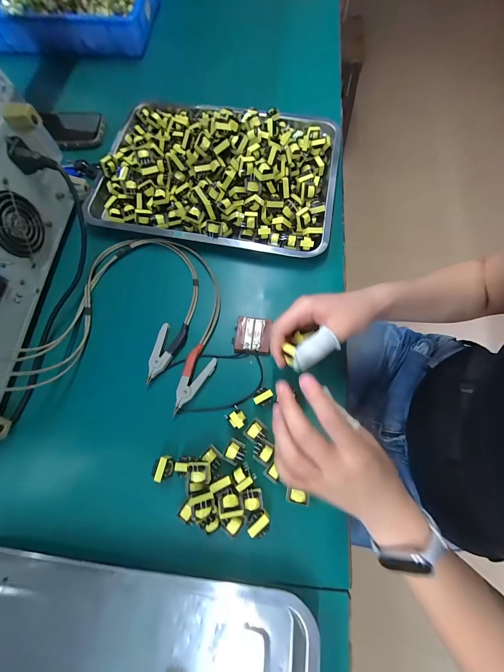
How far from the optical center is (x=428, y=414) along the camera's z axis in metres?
0.413

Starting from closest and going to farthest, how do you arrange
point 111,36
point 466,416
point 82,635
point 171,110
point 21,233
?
1. point 82,635
2. point 21,233
3. point 466,416
4. point 171,110
5. point 111,36

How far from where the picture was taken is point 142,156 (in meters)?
0.390

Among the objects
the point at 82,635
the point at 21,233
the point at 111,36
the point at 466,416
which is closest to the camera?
the point at 82,635

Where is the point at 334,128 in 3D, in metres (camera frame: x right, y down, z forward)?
(0.142, -0.358, 0.437)

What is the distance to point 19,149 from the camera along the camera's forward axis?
0.317m

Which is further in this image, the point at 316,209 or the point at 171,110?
the point at 171,110

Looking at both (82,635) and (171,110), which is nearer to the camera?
(82,635)

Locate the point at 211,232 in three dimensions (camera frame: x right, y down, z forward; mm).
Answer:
(-60, -155, 380)

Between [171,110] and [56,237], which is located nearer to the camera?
[56,237]

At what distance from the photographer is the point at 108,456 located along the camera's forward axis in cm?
43.6

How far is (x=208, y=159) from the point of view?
380mm

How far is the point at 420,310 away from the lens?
1.079 feet

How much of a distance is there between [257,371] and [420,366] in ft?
0.937

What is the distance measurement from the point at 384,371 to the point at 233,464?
1.025 feet

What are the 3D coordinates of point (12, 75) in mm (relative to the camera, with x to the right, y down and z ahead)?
(-566, -615, 600)

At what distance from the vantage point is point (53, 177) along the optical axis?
37.5 cm

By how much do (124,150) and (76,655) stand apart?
0.667 metres

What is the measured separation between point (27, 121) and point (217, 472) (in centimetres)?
48.1

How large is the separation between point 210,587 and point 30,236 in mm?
472

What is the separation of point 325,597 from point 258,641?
0.257 ft

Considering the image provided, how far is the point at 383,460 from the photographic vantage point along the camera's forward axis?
0.748 feet

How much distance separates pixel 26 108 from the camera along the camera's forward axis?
1.003 ft
